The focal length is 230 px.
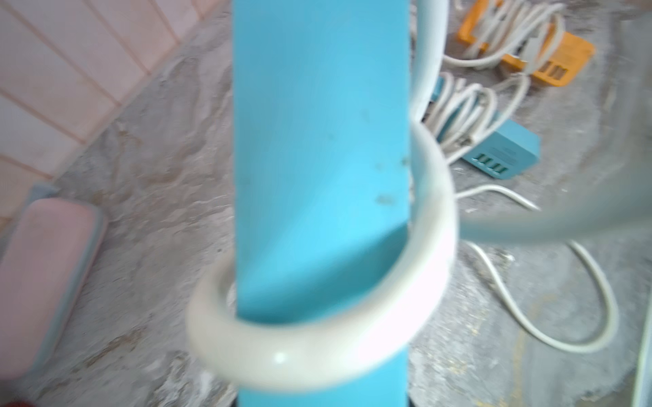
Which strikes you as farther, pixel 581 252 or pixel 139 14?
pixel 139 14

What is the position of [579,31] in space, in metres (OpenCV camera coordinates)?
(0.416, -0.266, 0.366)

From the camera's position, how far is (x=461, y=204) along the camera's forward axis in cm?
28.7

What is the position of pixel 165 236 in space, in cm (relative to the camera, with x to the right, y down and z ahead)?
(-19.3, 3.3, 28.5)

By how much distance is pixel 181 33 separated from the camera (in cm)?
39.2

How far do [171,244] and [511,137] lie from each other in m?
0.416

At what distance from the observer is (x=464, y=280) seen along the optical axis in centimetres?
26.1

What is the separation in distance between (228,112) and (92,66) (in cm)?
18.3

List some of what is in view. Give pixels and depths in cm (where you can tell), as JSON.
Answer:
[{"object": "blue power strip", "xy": [317, 140], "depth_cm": 4.9}, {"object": "white cord", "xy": [317, 360]}]

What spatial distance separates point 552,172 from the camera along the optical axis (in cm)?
29.7

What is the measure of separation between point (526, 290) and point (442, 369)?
128 millimetres

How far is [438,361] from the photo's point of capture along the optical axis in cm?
24.0

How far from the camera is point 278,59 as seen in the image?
0.049 m

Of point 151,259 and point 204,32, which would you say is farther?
point 204,32

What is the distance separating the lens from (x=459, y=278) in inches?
10.31

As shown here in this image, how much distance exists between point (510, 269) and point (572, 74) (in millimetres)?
257

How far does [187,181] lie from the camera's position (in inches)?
12.03

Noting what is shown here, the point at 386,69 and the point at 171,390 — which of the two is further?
the point at 171,390
